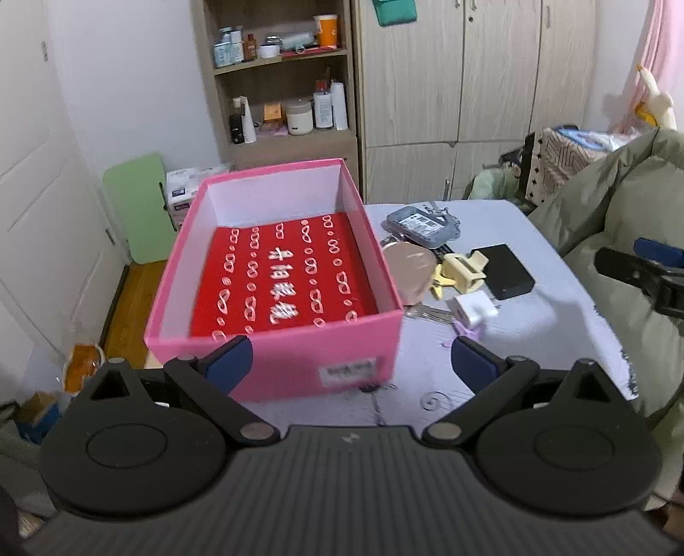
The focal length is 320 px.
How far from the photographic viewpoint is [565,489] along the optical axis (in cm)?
3.5

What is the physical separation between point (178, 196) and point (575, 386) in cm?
144.6

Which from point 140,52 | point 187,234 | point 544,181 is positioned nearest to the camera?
point 187,234

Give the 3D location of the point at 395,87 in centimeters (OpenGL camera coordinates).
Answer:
(16.7, 62.7, -101.2)

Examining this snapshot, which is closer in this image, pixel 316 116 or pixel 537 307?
pixel 537 307

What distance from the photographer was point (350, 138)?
1.15 metres

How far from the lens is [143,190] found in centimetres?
138.3

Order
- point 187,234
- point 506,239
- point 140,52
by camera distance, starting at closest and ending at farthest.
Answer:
point 187,234 < point 506,239 < point 140,52

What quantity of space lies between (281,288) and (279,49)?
3.338 feet

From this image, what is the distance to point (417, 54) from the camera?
93.7cm

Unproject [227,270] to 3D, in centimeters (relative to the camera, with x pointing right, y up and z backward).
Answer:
(-15.8, -0.9, -39.8)

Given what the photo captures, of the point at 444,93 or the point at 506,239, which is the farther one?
the point at 444,93

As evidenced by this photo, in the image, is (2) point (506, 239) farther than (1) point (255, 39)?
No

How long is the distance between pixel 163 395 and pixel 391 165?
1.24m

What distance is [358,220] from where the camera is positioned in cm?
38.4

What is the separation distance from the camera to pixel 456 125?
1144 millimetres

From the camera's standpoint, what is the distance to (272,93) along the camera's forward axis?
1.24 m

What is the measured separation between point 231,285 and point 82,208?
146.6cm

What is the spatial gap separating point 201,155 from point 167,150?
0.18 metres

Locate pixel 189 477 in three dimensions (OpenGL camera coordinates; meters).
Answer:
(-0.028, -0.038, -0.042)

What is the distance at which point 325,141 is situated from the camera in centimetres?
114.2

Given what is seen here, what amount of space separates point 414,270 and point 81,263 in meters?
1.56

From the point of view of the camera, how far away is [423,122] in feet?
3.66
